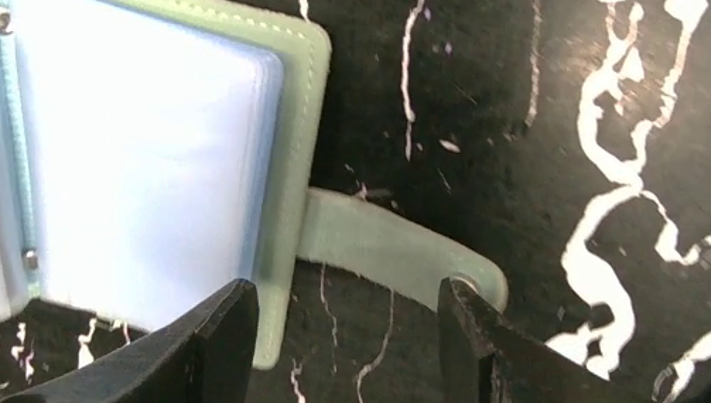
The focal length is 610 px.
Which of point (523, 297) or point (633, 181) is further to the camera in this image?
point (523, 297)

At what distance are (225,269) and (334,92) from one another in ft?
0.178

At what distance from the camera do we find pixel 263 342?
7.17 inches

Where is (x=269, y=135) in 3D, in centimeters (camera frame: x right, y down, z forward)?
(-2.0, -1.5, 14.4)

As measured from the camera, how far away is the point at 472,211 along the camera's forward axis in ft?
0.508

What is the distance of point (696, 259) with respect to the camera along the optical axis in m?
0.150

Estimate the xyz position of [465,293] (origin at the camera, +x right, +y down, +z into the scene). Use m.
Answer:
(0.023, 0.019, 0.129)

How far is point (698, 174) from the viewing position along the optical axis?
140 mm

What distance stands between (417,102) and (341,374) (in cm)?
9.2

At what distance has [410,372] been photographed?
0.608 ft

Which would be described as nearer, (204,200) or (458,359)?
(458,359)

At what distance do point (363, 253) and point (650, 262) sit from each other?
0.074m

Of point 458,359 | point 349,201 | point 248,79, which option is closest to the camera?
point 458,359

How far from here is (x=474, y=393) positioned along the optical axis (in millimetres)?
95

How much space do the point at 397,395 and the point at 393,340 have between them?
2.3cm

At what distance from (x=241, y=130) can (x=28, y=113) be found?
0.052 metres

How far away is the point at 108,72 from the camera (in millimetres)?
139

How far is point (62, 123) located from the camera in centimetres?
14.7

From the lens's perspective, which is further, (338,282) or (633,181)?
(338,282)

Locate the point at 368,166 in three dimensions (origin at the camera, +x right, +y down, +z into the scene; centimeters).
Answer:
(0.3, -0.9, 15.4)

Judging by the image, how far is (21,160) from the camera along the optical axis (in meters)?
0.156

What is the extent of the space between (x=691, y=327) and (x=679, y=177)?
46 millimetres

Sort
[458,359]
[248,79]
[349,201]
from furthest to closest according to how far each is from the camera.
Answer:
[349,201], [248,79], [458,359]
